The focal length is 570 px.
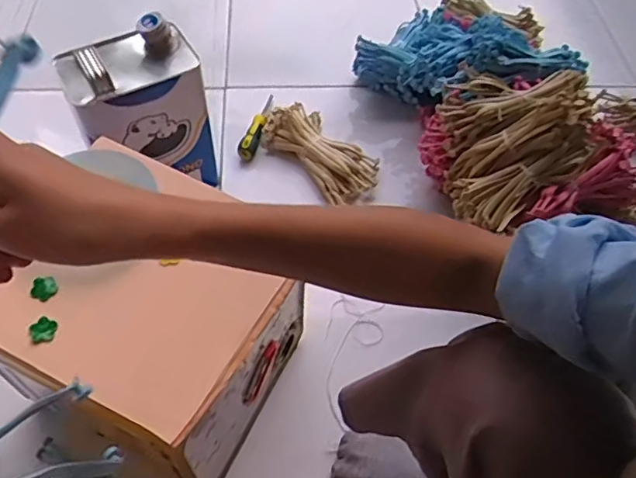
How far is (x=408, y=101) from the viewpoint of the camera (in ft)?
3.185

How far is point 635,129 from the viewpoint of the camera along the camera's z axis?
0.935 metres

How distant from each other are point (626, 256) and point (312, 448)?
1.619ft

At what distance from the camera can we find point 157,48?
2.413 feet

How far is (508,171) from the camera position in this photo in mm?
771

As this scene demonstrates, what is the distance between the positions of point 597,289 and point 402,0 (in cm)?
112.6

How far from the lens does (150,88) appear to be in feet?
2.331

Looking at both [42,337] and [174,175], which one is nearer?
[42,337]

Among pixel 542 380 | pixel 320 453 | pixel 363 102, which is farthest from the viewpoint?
pixel 363 102

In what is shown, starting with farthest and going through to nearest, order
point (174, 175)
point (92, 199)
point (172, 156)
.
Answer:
point (172, 156)
point (174, 175)
point (92, 199)

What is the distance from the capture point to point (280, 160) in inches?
35.94

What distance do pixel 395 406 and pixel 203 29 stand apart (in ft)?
3.435

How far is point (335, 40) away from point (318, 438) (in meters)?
1.043

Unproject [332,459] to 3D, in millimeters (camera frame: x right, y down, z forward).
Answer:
(17, 261, 679)

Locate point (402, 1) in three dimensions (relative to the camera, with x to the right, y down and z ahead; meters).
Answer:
(0.188, -0.527, 1.273)

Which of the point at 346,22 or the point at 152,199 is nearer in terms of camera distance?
the point at 152,199

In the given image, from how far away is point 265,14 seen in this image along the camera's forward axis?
1.377 meters

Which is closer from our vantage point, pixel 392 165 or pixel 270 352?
pixel 270 352

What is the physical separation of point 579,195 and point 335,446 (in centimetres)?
46.9

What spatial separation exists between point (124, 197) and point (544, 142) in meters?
0.624

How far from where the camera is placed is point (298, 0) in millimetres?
1317

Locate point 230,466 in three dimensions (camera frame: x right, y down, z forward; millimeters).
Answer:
(-100, 260, 656)

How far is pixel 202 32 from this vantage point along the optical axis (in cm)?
129.0
